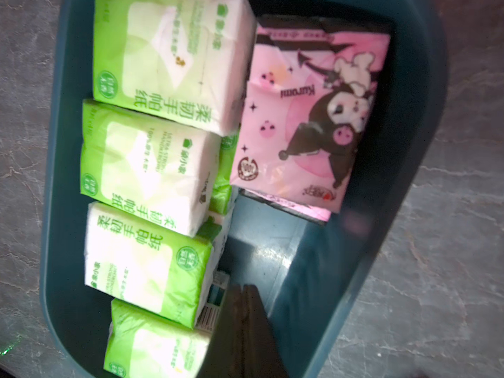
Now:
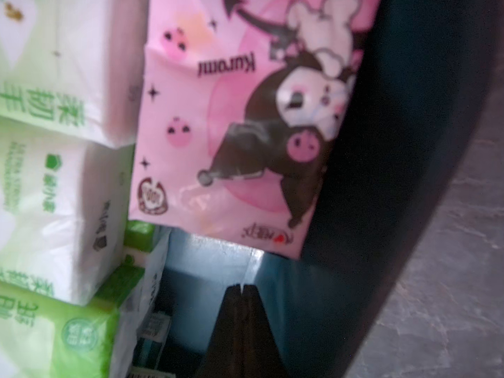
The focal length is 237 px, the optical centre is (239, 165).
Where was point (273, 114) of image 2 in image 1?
[325, 117]
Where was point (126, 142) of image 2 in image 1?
[229, 133]
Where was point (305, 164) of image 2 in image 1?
[344, 146]
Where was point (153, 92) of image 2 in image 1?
[253, 106]
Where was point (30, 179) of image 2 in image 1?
[173, 153]
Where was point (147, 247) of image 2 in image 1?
[223, 211]
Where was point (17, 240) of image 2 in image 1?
[159, 191]
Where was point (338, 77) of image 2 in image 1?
[363, 96]
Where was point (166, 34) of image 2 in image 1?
[263, 75]
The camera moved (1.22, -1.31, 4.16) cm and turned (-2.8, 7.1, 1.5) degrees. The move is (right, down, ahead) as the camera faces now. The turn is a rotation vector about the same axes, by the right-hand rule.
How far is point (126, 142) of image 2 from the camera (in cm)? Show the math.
In image 1: (229, 133)
Lens distortion: small
Corrected for the turn = (229, 133) rotated by (2.8, -7.1, -1.5) degrees = (198, 121)
Disparity in x = 198 - 126 = 72 px
Pixels from centre = 198 - 239 = -41 px
Depth = (focal length · move right - pixels from centre · move ahead) / disparity = (237 · 1.22 - (-41) · 4.16) / 72 = (289.14 - (-170.56)) / 72 = 459.7 / 72 = 6.4 cm
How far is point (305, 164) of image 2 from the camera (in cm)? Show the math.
In image 1: (344, 146)
Lens distortion: small
Corrected for the turn = (344, 146) rotated by (2.8, -7.1, -1.5) degrees = (310, 133)
Disparity in y = 133 - 164 = -31 px
Pixels from centre = 133 - 165 = -32 px
Depth = (focal length · move down - pixels from centre · move ahead) / disparity = (237 · (-1.31) - (-32) · 4.16) / (-31) = (-310.47 - (-133.12)) / (-31) = -177.35 / (-31) = 5.7 cm
